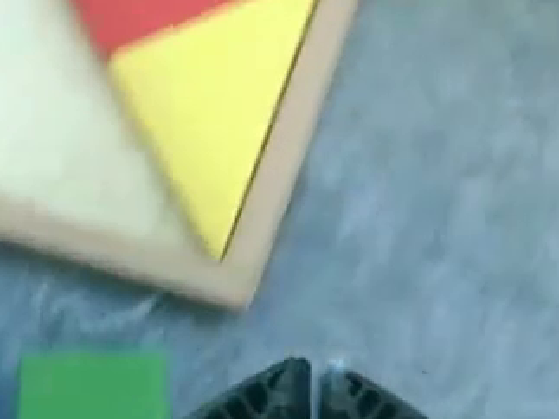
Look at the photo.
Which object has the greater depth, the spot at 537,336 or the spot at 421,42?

the spot at 421,42

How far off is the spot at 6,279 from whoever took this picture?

8.4 inches

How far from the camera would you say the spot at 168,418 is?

7.9 inches

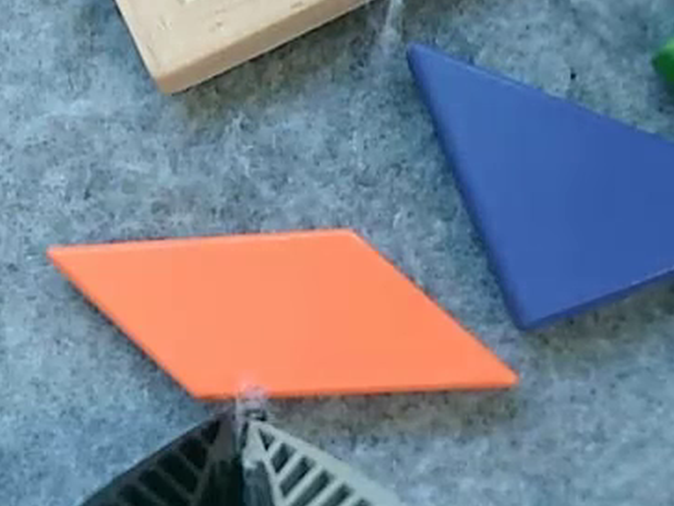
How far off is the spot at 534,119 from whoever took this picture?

5.0 inches

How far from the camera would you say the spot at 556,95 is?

5.4 inches

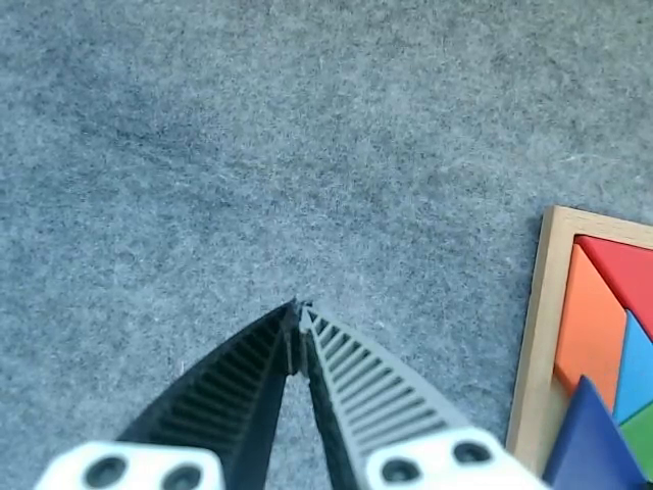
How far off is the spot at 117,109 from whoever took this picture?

7.5 inches

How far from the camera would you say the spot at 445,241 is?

7.6 inches

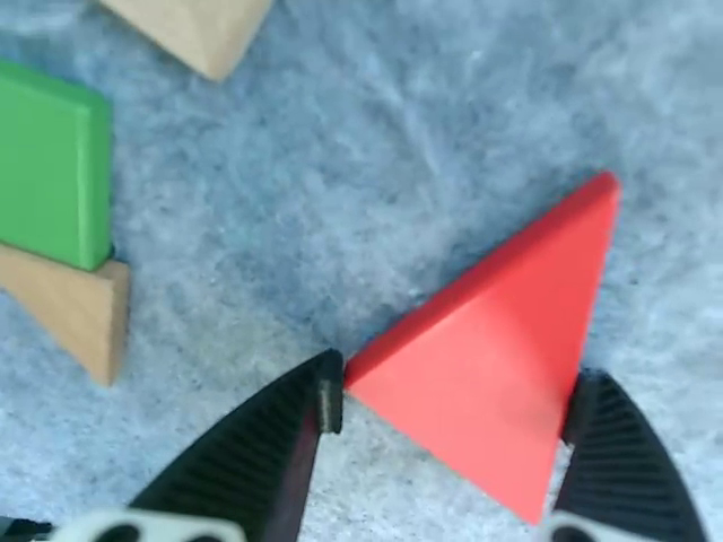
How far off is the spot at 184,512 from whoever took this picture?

3.0 inches

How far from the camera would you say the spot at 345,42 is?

3.2 inches

